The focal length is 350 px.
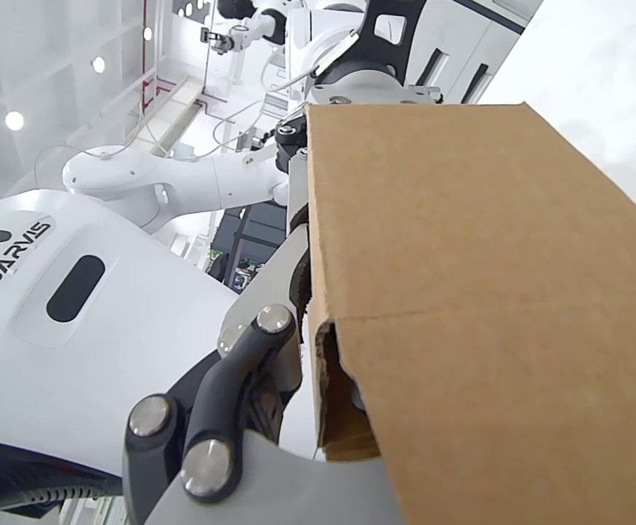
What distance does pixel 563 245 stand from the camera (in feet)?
0.232

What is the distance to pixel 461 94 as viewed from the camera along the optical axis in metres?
0.979

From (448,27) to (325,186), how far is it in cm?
103.8

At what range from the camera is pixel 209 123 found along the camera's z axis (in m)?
5.952

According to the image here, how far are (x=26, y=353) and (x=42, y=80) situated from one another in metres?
5.506

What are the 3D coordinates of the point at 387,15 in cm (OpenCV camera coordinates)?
(4.2, -15.6, 20.4)

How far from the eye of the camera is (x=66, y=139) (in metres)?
4.835

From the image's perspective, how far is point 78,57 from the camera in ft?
15.012

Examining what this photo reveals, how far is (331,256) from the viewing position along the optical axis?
7.0 cm

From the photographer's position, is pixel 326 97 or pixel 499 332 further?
pixel 326 97

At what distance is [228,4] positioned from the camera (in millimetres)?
1901

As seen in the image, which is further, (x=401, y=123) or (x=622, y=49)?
(x=622, y=49)

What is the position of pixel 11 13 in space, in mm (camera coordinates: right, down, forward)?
(-3276, -2623, 3503)

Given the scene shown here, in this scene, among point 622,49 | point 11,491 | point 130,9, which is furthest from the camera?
point 130,9

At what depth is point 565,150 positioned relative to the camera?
96mm

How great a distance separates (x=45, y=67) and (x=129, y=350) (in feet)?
18.065

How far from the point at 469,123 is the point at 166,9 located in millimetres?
7434

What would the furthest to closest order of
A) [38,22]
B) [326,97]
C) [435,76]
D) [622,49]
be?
[38,22], [435,76], [622,49], [326,97]

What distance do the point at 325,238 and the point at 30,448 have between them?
0.321 metres

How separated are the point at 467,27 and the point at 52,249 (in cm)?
99.6

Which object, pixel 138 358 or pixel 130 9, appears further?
pixel 130 9

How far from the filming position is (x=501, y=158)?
0.094 meters

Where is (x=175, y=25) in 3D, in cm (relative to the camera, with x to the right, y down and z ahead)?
(-249.6, -406.2, 578.4)
